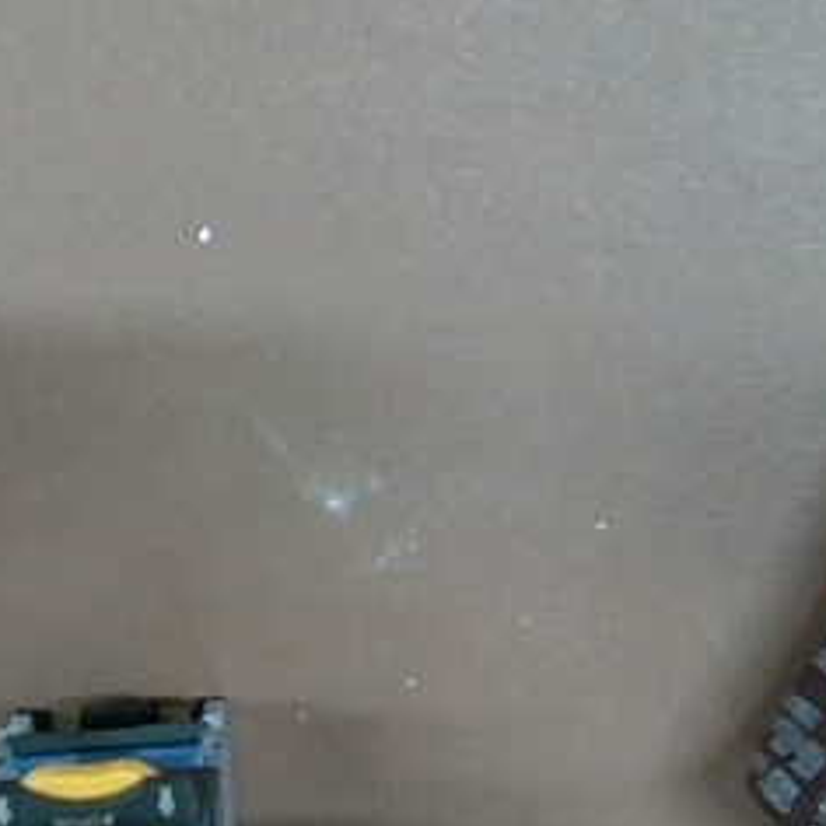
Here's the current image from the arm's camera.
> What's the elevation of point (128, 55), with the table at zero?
Its height is 0.0 inches.
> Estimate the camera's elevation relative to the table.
It's 7.0 inches up.
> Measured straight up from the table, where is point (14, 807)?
It's 1.5 inches up.
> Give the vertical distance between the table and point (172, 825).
It's 1.5 inches up.
